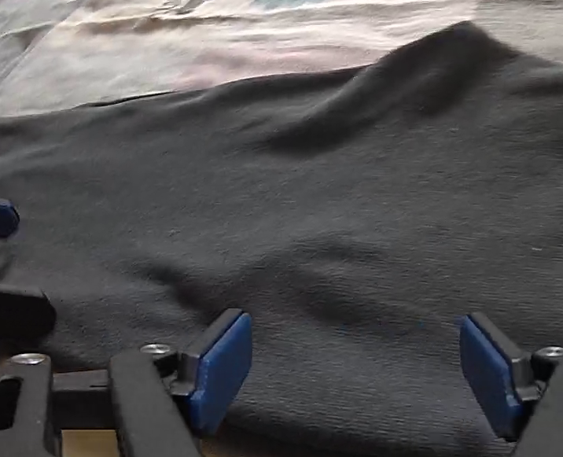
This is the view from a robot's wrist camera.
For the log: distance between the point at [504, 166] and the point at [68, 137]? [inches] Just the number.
9.3
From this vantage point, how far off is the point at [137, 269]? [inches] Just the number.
9.4
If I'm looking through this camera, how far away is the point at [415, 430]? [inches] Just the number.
6.5
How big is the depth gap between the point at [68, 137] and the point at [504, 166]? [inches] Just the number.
3.8
